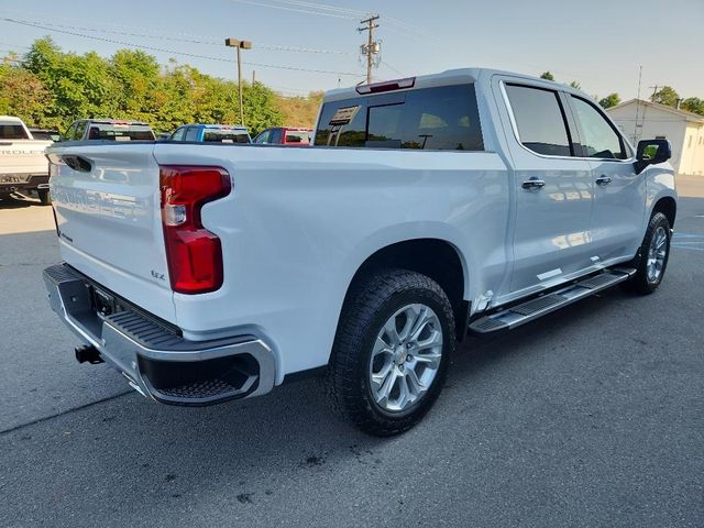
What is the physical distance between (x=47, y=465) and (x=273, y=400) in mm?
1210

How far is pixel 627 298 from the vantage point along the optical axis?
5.24 m

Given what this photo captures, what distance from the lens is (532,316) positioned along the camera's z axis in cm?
336

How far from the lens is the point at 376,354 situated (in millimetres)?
2584

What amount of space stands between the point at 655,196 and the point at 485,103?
2.84m

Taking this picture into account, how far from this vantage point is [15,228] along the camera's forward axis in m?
8.88

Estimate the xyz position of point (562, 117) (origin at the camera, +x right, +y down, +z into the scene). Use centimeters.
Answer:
(157, -110, 377)

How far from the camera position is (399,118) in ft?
11.9

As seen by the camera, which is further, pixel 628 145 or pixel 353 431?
pixel 628 145

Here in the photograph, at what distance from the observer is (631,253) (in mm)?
4840

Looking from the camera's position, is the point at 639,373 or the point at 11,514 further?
the point at 639,373

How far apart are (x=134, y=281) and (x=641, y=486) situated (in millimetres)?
2481

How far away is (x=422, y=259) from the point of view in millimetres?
2949

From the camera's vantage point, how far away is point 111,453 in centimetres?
258

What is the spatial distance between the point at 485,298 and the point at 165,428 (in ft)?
6.68

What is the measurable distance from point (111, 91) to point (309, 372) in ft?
87.2

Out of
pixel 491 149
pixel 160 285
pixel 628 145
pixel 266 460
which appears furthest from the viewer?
pixel 628 145

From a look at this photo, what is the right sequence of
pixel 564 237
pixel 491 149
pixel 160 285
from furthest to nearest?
pixel 564 237 → pixel 491 149 → pixel 160 285

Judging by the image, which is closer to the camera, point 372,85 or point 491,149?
point 491,149

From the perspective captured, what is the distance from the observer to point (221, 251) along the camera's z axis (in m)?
1.90

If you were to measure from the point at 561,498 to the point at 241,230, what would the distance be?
5.98 feet

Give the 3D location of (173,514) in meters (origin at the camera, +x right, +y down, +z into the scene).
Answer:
(-0.77, 1.07, 2.16)

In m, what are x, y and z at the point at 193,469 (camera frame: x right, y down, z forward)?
(-0.78, 1.01, 2.47)
